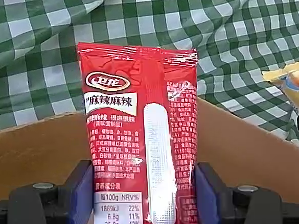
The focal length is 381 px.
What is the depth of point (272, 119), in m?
0.65
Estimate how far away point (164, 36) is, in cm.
69.8
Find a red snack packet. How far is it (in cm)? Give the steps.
Location: (140, 125)
Endpoints: (91, 159), (194, 158)
Span in the image = √((194 - 91)² + (159 - 158)²) = 103 px
True span ≈ 4.2 cm
Distance = focal length × true span / span in the image = 381 × 4.2 / 103 = 15.5 cm
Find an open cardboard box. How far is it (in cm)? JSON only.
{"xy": [13, 161], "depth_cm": 35.0}
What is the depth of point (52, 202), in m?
0.10
